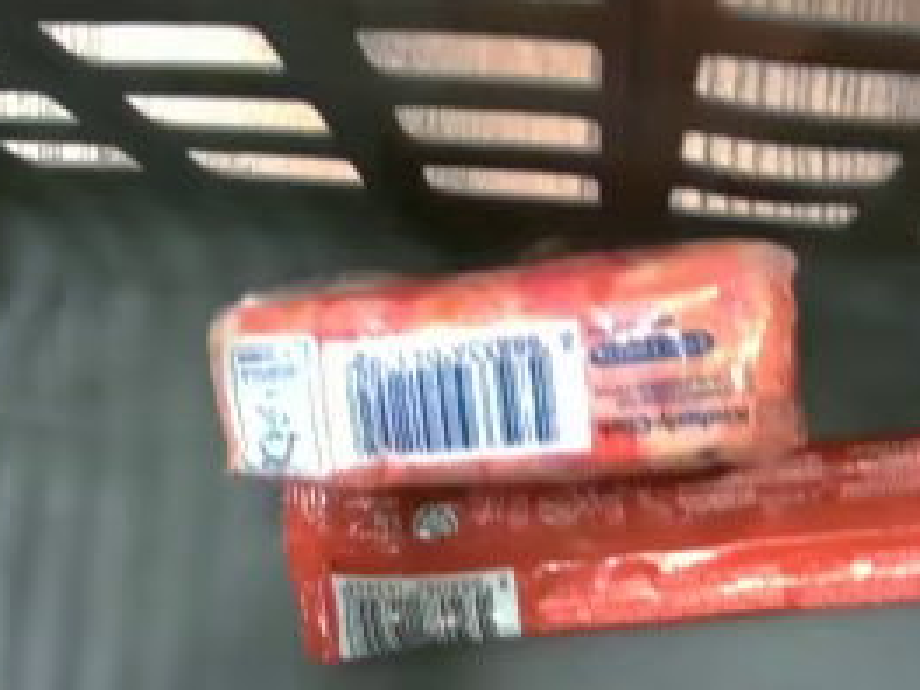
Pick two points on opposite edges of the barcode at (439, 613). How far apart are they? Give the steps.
Real size ≈ 3.1 cm
Opposite edges: (341, 616), (516, 612)
Apparent size = √((516 − 341)² + (616 − 612)²) = 175 px
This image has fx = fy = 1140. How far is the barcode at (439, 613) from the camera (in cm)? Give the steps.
Depth = focal length × real size / apparent size = 1140 × 3.1 / 175 = 20.2 cm
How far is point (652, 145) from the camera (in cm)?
14.4
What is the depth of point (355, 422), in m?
0.14
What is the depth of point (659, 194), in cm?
16.4
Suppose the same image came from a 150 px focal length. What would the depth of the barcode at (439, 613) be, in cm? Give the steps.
Depth = focal length × real size / apparent size = 150 × 3.1 / 175 = 2.7 cm
